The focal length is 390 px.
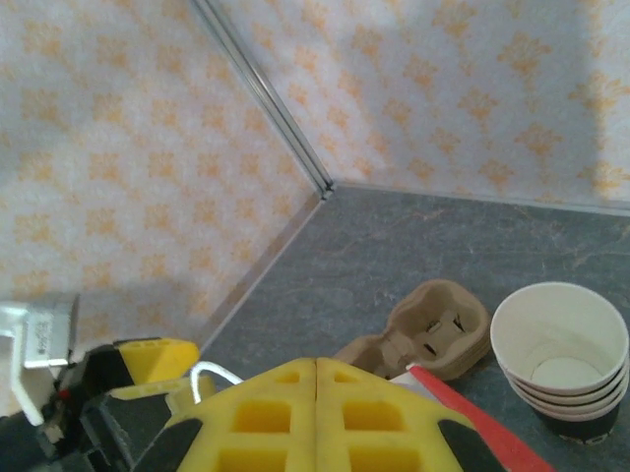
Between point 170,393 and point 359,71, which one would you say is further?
point 359,71

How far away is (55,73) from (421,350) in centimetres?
66.1

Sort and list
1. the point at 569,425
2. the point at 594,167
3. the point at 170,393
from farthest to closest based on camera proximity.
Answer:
1. the point at 594,167
2. the point at 569,425
3. the point at 170,393

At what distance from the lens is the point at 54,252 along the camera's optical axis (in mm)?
618

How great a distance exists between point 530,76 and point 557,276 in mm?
250

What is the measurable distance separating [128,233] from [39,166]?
169mm

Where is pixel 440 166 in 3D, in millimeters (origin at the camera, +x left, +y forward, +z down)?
(-214, 677, -117)

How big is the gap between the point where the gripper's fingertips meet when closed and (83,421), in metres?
0.21

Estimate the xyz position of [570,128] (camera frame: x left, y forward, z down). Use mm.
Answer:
(-317, 481, -132)

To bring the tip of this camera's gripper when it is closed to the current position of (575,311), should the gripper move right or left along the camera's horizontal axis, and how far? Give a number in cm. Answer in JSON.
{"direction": "right", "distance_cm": 19.9}

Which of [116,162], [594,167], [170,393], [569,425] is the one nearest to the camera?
[170,393]

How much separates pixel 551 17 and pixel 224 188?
60.9cm

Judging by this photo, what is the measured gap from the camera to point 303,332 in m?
0.63

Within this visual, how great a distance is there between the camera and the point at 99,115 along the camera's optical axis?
2.060 ft

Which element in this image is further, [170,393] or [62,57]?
[62,57]

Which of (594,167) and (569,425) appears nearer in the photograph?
(569,425)

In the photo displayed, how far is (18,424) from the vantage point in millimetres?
244

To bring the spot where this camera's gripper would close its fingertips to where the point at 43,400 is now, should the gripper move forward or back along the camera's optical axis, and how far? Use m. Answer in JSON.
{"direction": "forward", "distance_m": 0.155}

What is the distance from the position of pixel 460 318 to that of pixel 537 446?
14.6cm

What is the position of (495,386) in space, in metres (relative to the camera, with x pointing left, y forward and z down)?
(-0.199, 0.430, 0.174)

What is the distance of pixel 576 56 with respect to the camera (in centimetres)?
41.6

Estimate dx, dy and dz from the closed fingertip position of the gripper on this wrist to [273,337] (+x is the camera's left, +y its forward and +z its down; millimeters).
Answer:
(79, 566, 145)

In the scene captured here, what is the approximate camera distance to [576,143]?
490 mm

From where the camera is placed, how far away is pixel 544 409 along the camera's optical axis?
29.7cm

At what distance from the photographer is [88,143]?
2.047 feet

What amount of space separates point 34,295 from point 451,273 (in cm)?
65.3

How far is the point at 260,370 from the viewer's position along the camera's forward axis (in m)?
0.62
